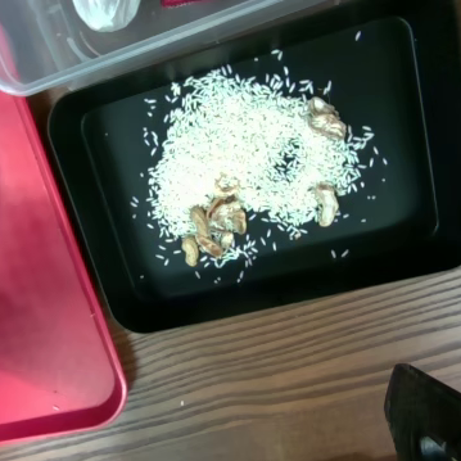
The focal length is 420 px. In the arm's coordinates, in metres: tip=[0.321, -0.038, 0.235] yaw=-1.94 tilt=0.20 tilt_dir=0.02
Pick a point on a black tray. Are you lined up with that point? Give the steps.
Black tray: at (393, 71)
Where the gripper would land: (211, 201)
Offset right in the picture ~ 0.126 m
Offset up in the picture ~ 0.096 m
Picture right, in the arm's axes = (cos(yaw), sin(yaw)) = (cos(-1.94), sin(-1.94)) = (-0.361, -0.933)
Picture up, in the arm's axes = (-sin(yaw), cos(yaw)) = (0.933, -0.361)
Move = offset right * picture right + offset up * picture up = 0.126 * (-0.361, -0.933) + 0.096 * (0.933, -0.361) = (0.044, -0.152) m
New position = tip + move = (0.321, -0.038) + (0.044, -0.152) = (0.365, -0.190) m
Distance to move = sqrt(0.044**2 + (-0.152)**2) = 0.158 m
Lined up (within 0.02 m)? 0.158 >= 0.02, so no
